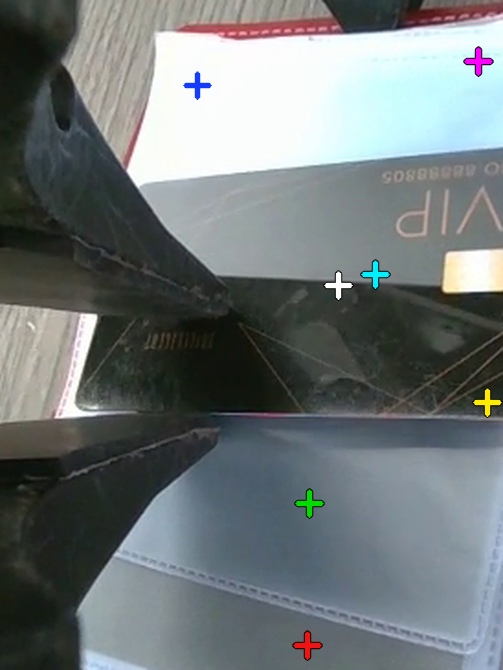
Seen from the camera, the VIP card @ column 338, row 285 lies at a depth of 14.8 cm.
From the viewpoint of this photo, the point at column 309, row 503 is 13.8 cm away.
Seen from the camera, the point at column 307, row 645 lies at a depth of 12.8 cm.
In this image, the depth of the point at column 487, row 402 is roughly 12.8 cm.
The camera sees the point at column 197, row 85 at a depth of 18.4 cm.
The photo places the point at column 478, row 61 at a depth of 16.1 cm.
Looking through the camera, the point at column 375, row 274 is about 14.6 cm away.
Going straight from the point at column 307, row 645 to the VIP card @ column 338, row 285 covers 6.4 cm.
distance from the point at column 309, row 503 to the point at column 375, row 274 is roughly 4.3 cm
